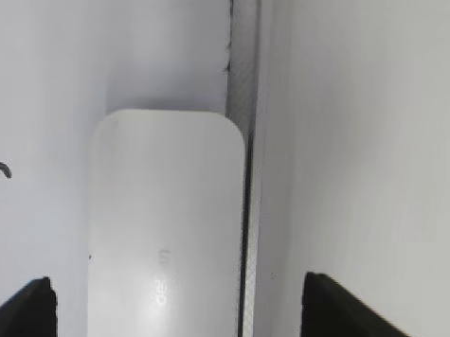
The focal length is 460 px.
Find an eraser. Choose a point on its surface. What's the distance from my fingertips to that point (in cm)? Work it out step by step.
Where the fingertips would meet: at (176, 307), depth ≈ 12.1 cm
Eraser: at (165, 266), depth ≈ 20.6 cm
Forward = object depth − fingertip depth = 20.6 − 12.1 = 8.5 cm
Right of the fingertips ≈ -0.6 cm
Down from the fingertips ≈ 0.0 cm
Distance = √(forward² + right² + down²) = √(8.5² + (-0.6)² + 0.0²) = 8.5 cm
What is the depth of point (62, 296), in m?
0.223
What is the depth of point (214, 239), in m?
0.205
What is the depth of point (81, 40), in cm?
20.4
